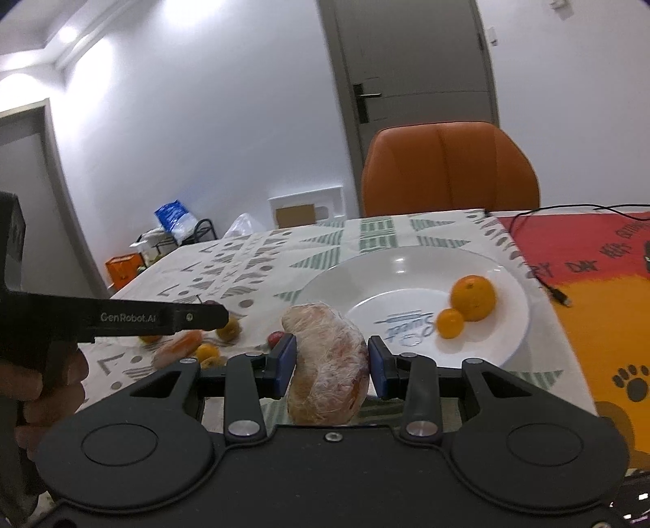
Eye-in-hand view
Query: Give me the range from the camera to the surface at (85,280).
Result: That's 2.144 m.
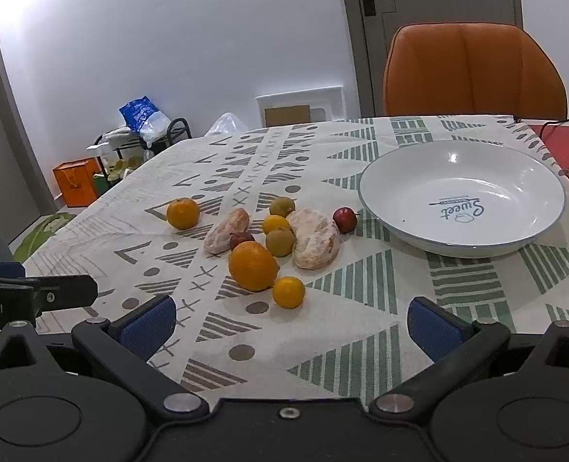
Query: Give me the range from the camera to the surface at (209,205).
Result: That's 0.439 m.
